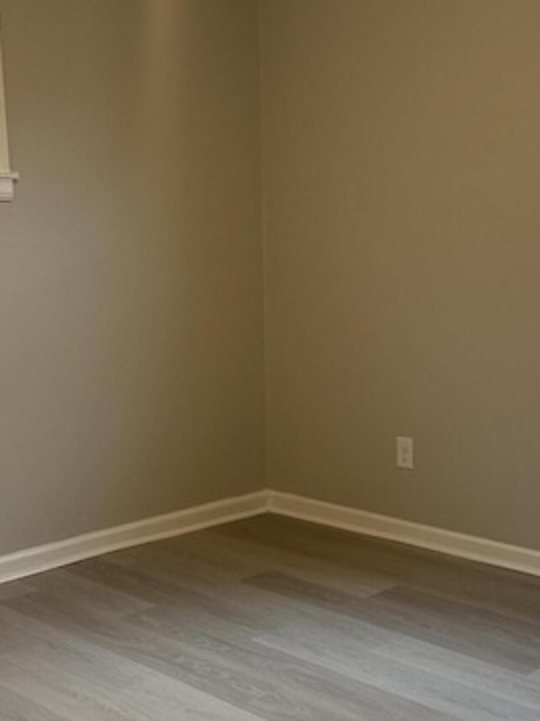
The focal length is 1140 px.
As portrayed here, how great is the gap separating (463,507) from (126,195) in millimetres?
1693

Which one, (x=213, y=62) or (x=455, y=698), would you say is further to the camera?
(x=213, y=62)

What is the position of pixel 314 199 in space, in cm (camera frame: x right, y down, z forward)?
(18, -63, 454)

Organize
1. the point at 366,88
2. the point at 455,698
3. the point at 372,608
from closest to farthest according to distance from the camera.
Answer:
the point at 455,698 → the point at 372,608 → the point at 366,88

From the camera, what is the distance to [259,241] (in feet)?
15.6

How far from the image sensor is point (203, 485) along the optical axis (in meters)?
4.62

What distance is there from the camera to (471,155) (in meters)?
4.02

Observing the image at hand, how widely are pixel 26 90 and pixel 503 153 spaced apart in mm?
1622

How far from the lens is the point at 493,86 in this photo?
3.94 meters

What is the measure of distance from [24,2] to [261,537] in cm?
211

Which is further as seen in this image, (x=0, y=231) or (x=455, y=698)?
(x=0, y=231)

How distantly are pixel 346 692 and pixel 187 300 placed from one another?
6.38 feet

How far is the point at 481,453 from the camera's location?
4110 mm

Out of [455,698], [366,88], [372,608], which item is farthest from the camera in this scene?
[366,88]

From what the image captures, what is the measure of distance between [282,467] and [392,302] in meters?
0.93

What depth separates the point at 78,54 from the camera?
4.05 metres

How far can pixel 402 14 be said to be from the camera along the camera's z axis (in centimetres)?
417

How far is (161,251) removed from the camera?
14.4 feet

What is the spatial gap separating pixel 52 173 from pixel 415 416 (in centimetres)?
159

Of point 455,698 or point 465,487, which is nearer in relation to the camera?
point 455,698

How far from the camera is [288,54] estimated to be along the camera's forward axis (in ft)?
15.0

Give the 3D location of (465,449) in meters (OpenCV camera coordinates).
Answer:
(0.72, 0.33, 4.16)

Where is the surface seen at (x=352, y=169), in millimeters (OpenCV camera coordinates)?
(312, -717, 4397)
